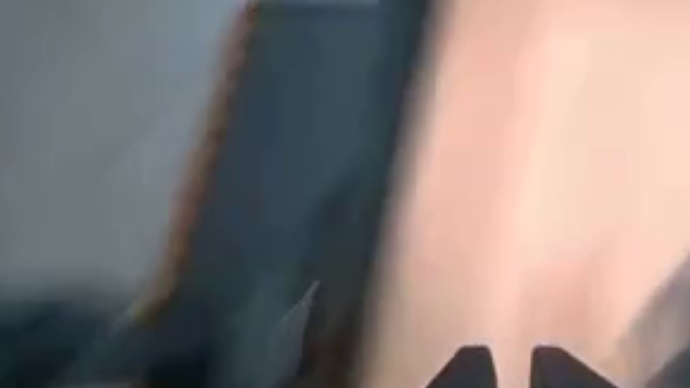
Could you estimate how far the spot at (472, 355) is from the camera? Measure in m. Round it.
0.10 m
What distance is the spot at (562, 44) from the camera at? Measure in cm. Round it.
35 cm
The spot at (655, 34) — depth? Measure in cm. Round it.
33 cm
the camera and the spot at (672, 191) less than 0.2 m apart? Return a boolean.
False
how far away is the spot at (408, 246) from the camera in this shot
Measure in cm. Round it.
35 cm
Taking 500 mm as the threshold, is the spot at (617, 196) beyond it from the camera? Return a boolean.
False
